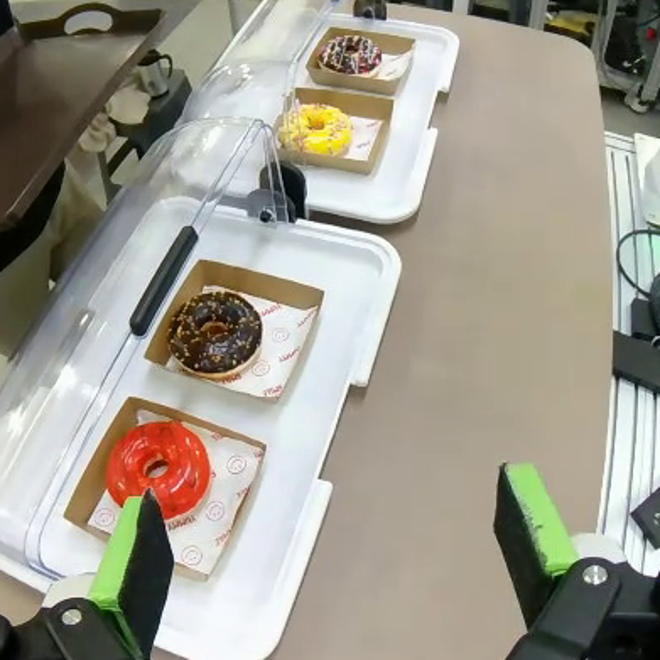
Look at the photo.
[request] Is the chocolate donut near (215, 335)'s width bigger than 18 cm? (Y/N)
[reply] N
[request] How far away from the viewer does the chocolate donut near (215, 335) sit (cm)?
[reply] 59 cm
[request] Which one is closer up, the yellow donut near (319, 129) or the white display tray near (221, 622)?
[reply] the white display tray
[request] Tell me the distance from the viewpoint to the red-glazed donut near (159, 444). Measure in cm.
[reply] 52 cm
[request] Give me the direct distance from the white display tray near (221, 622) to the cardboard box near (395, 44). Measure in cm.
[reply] 83 cm
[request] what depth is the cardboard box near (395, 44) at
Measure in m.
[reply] 0.89 m
